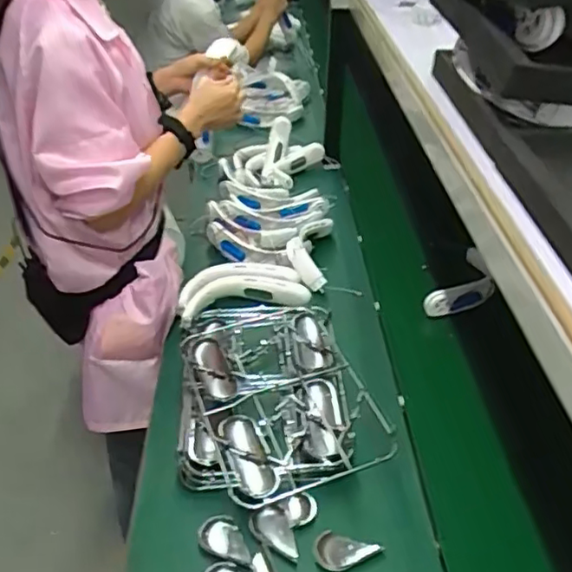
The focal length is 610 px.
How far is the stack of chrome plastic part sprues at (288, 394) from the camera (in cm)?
90.4
